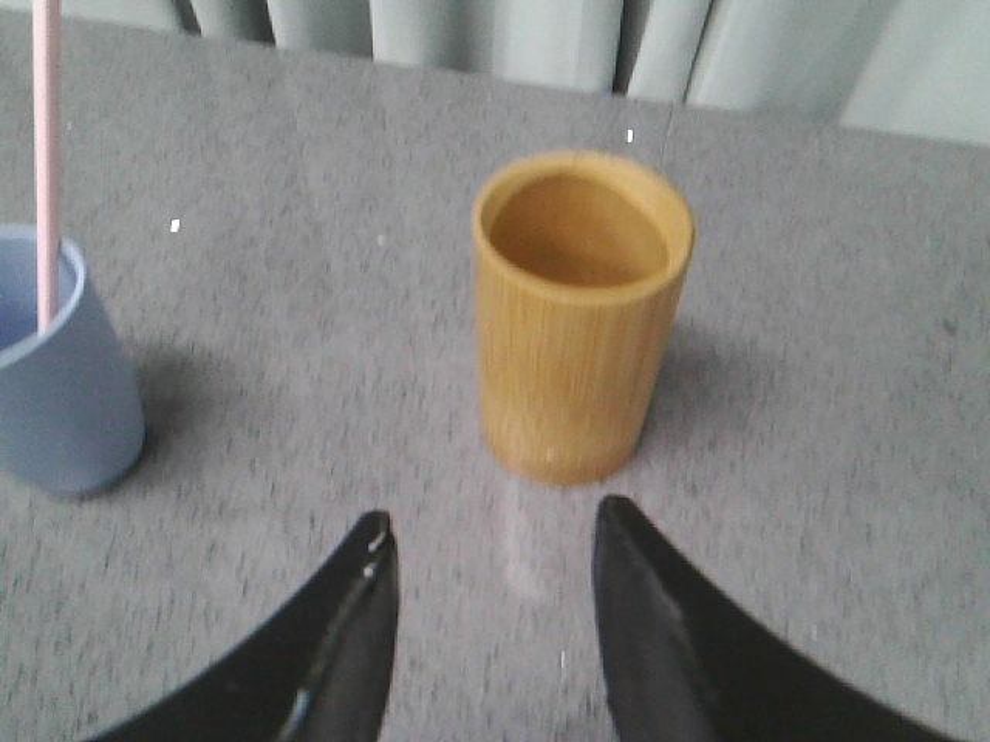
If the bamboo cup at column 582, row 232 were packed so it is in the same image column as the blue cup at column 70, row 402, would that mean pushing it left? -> yes
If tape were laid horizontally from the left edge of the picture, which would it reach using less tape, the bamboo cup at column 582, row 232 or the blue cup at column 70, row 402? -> the blue cup
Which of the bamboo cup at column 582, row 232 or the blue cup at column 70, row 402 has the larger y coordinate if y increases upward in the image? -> the bamboo cup
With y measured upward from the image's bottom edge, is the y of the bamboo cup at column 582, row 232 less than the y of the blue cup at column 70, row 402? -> no
